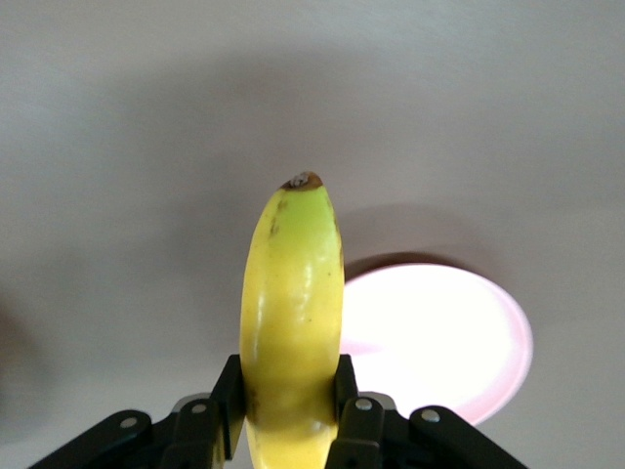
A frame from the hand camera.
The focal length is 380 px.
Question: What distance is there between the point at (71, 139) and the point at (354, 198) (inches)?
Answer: 8.1 inches

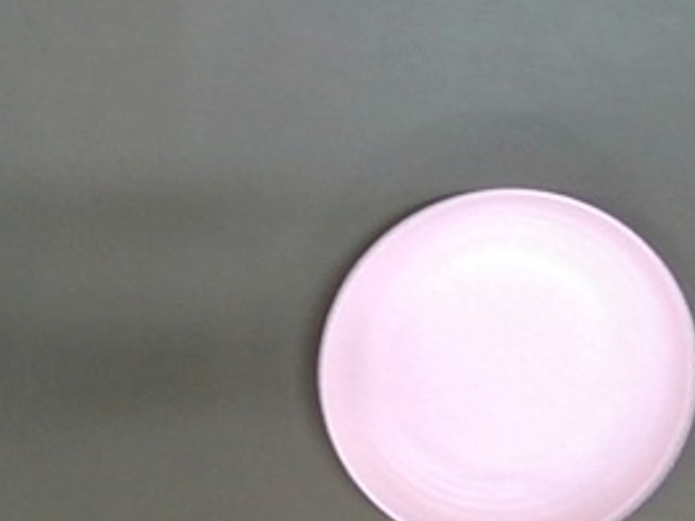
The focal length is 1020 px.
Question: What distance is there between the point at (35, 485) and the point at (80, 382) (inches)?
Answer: 2.6 inches

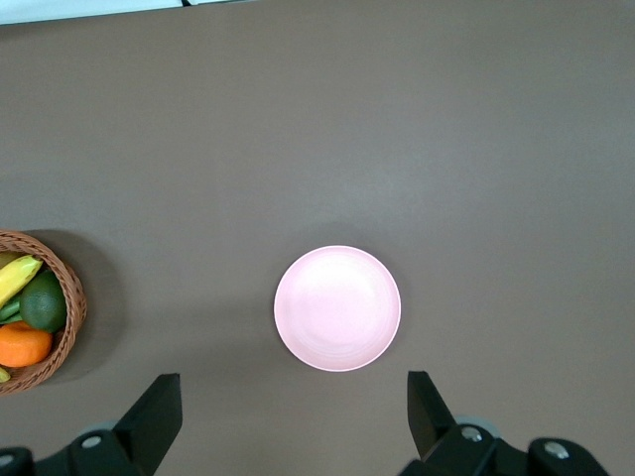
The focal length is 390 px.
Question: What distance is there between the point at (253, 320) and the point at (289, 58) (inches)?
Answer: 16.8 inches

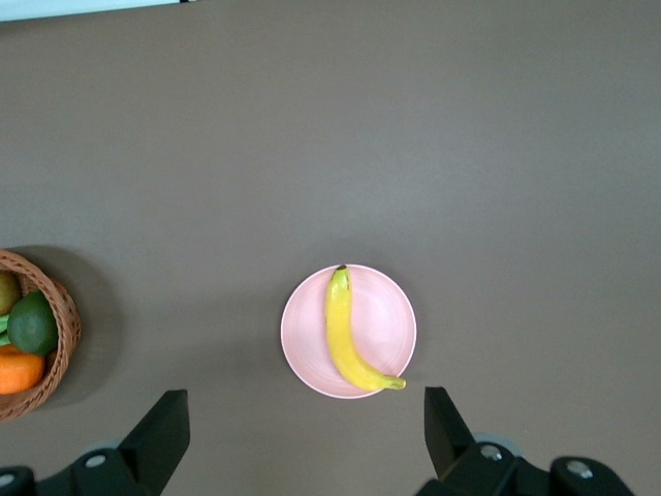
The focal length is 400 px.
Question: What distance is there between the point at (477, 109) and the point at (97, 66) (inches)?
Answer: 22.3 inches

